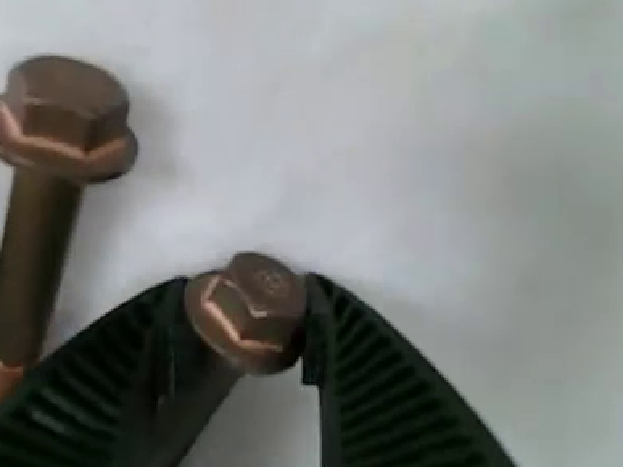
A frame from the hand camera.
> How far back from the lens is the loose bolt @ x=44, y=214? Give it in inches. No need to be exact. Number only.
4
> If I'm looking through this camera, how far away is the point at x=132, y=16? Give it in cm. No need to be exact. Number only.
11
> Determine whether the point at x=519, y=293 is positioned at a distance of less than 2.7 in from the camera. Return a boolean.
false
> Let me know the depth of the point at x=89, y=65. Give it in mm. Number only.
104
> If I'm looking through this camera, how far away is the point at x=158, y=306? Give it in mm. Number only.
120
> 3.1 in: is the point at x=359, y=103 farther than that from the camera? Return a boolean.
true
